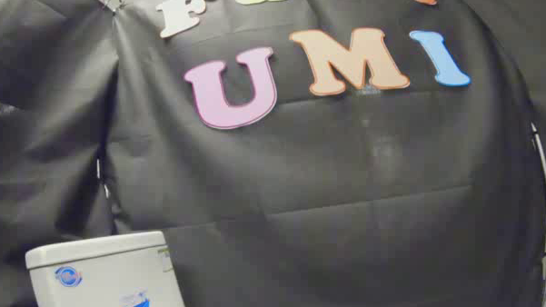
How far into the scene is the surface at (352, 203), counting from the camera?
approx. 32.6 inches
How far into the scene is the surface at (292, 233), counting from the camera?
approx. 32.2 inches
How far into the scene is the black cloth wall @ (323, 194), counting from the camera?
approx. 33.1 inches
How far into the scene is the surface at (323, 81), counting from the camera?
approx. 36.5 inches
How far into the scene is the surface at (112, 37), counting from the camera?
approx. 47.1 inches
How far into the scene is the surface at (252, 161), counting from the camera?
approx. 35.1 inches
